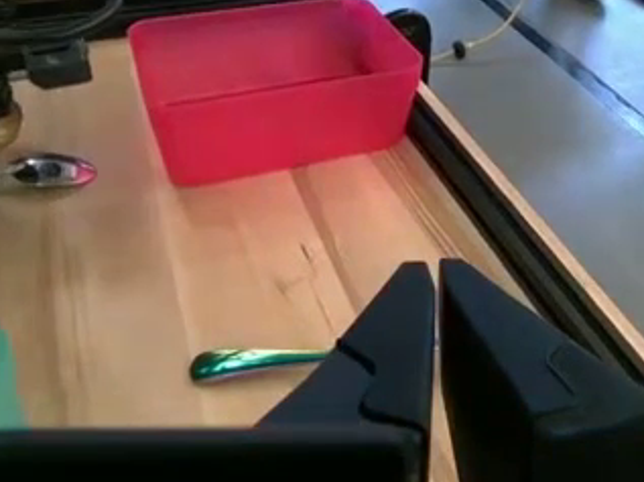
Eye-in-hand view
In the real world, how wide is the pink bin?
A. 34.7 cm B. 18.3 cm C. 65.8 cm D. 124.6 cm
B.
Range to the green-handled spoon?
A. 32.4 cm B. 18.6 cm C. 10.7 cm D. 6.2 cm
A.
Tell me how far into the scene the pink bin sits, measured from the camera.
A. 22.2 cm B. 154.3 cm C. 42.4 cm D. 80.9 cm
C.
